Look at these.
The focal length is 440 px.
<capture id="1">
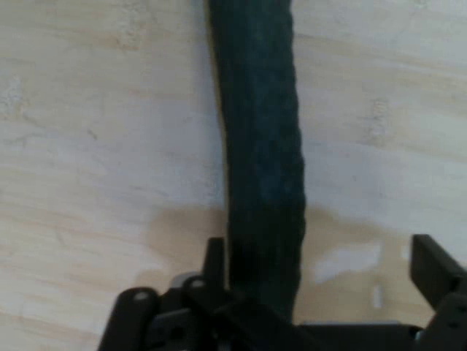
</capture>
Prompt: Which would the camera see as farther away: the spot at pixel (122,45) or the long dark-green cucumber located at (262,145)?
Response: The spot at pixel (122,45)

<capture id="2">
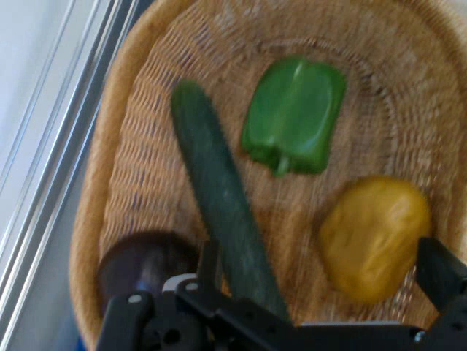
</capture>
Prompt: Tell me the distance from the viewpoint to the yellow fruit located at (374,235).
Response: ~286 millimetres

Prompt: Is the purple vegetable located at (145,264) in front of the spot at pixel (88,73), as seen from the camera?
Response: Yes

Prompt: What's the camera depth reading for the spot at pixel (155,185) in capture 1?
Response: ~214 millimetres

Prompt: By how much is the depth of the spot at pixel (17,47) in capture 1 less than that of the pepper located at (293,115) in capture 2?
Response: 79 millimetres

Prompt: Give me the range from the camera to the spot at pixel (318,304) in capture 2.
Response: ~340 millimetres

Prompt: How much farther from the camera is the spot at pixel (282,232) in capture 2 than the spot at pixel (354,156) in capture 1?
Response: 144 millimetres

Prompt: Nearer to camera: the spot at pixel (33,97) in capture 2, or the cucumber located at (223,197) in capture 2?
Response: The cucumber located at (223,197) in capture 2

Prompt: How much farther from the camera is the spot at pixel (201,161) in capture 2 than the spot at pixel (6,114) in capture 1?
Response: 116 millimetres

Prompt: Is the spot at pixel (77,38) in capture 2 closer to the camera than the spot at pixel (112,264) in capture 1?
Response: No

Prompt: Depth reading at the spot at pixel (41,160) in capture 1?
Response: ~217 millimetres

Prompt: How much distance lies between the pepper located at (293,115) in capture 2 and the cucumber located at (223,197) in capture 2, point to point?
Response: ~78 millimetres

